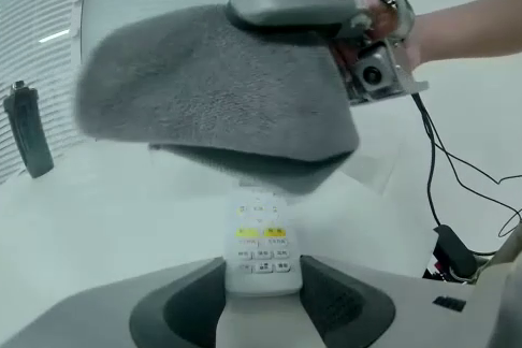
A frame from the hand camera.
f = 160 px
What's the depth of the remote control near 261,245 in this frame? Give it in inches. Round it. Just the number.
3
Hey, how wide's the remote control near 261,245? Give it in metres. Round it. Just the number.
0.04
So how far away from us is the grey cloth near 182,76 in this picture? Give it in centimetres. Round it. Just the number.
8
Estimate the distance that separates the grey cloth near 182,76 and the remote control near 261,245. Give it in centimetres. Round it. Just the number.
11
